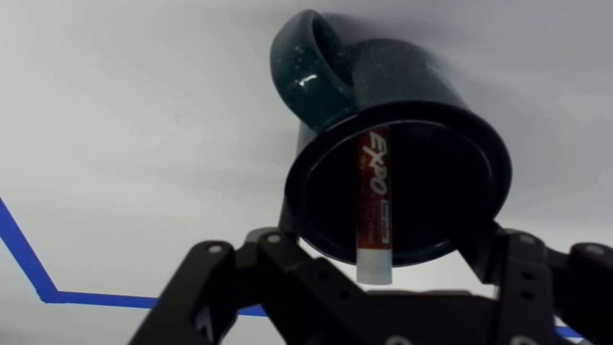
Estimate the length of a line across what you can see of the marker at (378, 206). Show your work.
Actual size ≈ 1.6 cm
Endpoints: (357, 206), (390, 206)
Size in pixels = 390 - 357 = 33 px
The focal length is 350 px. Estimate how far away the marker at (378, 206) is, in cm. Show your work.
Depth = focal length × actual size / size in pixels = 350 × 1.6 / 33 = 17.0 cm
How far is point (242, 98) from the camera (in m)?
0.230
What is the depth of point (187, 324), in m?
0.082
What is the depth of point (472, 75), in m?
0.217
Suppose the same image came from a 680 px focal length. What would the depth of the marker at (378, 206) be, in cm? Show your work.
Depth = focal length × actual size / size in pixels = 680 × 1.6 / 33 = 33.0 cm
